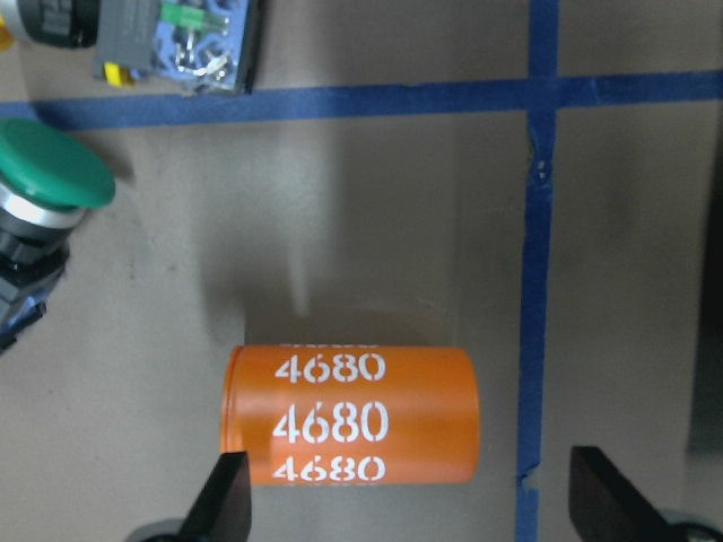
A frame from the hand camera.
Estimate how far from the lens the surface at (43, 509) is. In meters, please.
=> 0.214 meters
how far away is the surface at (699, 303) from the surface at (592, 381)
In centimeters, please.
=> 5.1 centimeters
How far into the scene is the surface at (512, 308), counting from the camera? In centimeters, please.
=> 20.1 centimeters
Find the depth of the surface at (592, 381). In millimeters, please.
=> 210 millimeters
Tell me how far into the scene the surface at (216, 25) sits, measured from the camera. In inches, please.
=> 5.7 inches
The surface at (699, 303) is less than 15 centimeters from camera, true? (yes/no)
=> no
